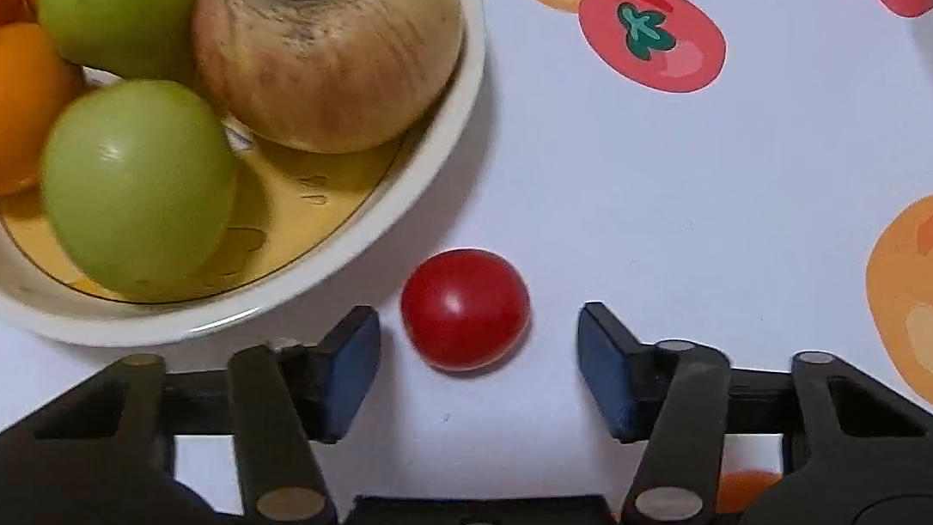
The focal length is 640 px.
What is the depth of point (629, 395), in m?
0.111
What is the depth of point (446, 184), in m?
0.198
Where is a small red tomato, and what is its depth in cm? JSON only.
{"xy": [466, 309], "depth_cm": 15.4}
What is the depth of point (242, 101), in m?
0.150
